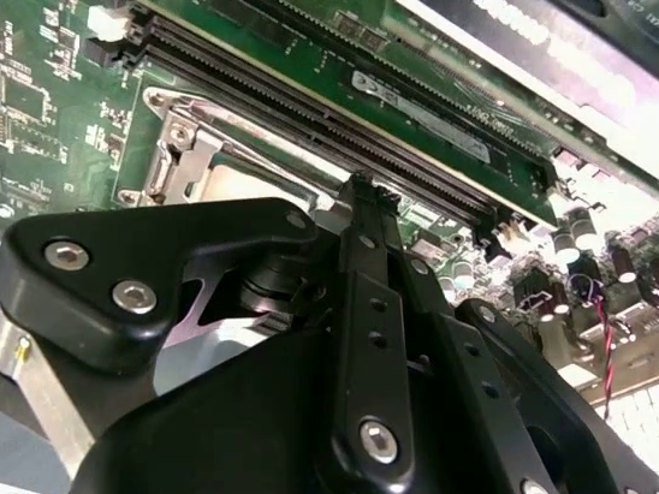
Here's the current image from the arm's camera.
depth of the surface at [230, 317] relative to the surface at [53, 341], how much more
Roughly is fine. ~3 centimetres.
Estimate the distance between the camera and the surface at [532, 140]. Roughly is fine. ~16 centimetres.
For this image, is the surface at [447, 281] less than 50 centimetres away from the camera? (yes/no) Yes.
